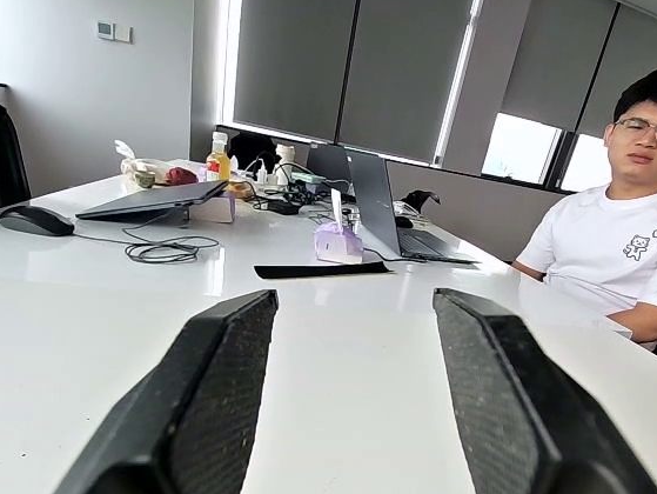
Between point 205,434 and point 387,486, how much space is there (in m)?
0.235

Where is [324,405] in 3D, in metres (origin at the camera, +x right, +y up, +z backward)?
(-0.003, -0.141, -0.309)

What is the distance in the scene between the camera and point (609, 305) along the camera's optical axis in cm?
87.7

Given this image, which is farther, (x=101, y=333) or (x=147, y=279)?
(x=147, y=279)

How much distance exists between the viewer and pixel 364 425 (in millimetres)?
293

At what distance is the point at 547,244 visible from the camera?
105.2 cm

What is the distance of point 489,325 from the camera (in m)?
0.068

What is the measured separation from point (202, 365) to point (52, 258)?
57.8 centimetres

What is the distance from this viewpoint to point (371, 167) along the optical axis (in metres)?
0.883

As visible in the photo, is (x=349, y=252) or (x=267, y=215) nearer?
(x=349, y=252)

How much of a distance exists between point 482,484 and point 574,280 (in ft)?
3.602

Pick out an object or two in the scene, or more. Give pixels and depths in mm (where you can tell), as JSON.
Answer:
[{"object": "mouse", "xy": [34, 220], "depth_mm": 592}, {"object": "laptop", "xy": [152, 200]}]

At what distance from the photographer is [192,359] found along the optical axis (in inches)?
2.53

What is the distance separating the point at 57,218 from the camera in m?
0.611

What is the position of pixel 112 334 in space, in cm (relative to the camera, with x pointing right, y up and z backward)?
(-21.6, -8.8, -36.4)

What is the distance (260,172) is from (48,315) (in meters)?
1.086

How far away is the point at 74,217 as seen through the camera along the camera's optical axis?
705mm

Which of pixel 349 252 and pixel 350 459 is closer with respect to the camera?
pixel 350 459
